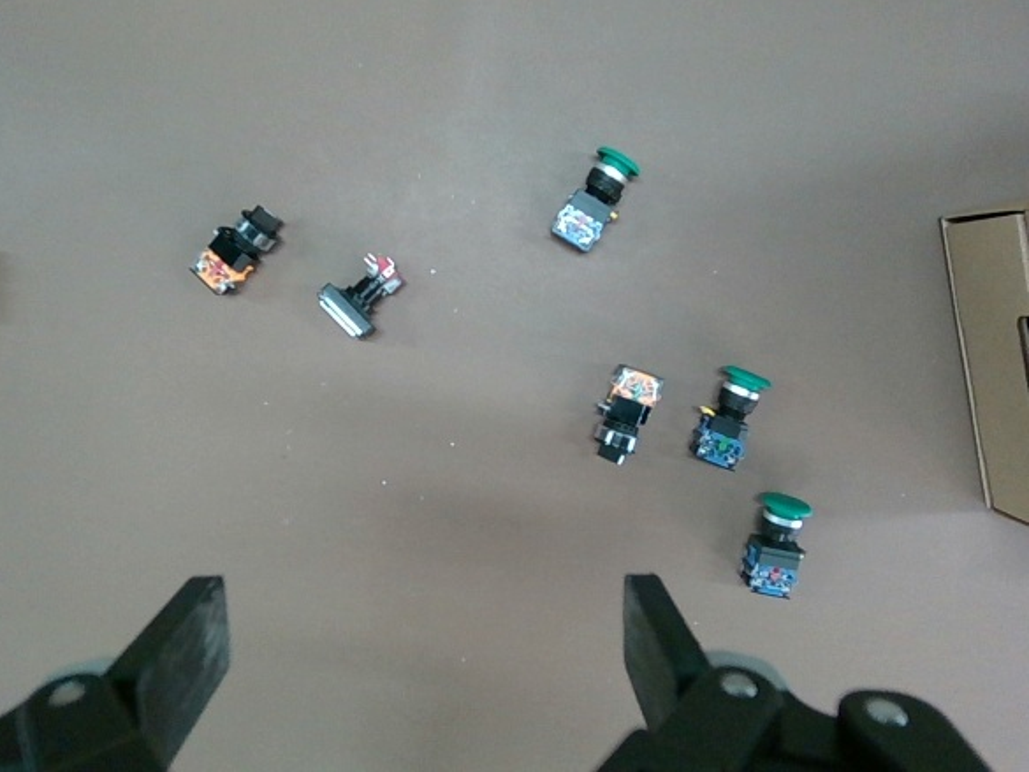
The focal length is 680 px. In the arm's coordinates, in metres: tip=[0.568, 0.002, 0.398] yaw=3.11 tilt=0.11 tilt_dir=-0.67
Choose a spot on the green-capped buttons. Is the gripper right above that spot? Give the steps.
Green-capped buttons: pixel (730, 419)
Spot straight below the gripper: (495, 398)
Offset right in the image: about 0.188 m
Offset up in the image: about -0.015 m
Image right, in the arm's axes = (cos(yaw), sin(yaw)) = (cos(3.11), sin(3.11)) = (-1.000, 0.032)
Image up, in the arm's axes = (-sin(yaw), cos(yaw)) = (-0.032, -1.000)
Move = offset right * image right + offset up * image up = 0.188 * (-1.000, 0.032) + (-0.015) * (-0.032, -1.000) = (-0.188, 0.021) m
Goal = tip + move = (0.568, 0.002) + (-0.188, 0.021) = (0.380, 0.023) m
Length of the move = sqrt((-0.188)^2 + 0.021^2) = 0.189 m
Lined up (within 0.02 m)? 0.189 >= 0.02, so no
